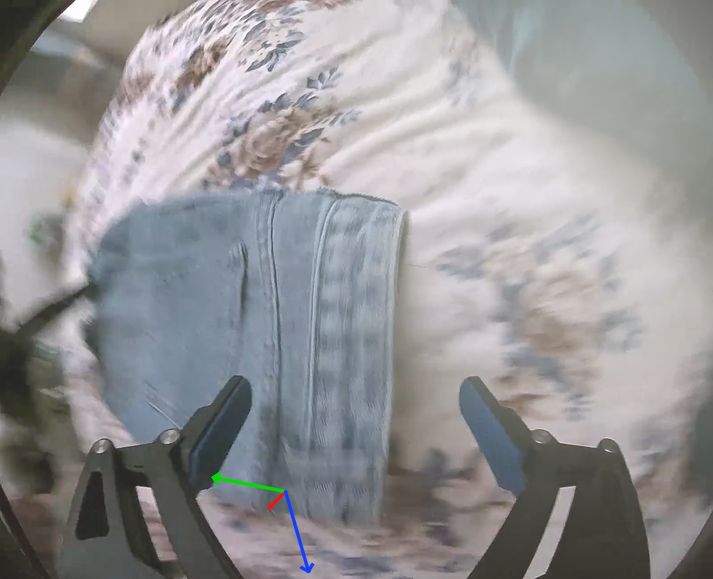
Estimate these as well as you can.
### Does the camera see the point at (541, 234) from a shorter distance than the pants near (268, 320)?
Yep

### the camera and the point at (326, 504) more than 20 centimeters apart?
Nope

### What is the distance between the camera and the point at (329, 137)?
Roughly 16.9 centimeters

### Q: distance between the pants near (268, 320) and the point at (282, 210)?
Roughly 7.5 centimeters

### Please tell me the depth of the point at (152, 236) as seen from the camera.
Roughly 21.0 centimeters

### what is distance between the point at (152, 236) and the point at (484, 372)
Roughly 30.6 centimeters

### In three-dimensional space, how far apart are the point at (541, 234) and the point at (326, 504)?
Roughly 21.9 centimeters

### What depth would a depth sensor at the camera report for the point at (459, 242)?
Roughly 15.2 centimeters

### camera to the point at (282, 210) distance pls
Roughly 17.4 centimeters

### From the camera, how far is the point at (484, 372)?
Roughly 15.0 centimeters

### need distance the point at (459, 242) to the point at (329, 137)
Roughly 11.6 centimeters

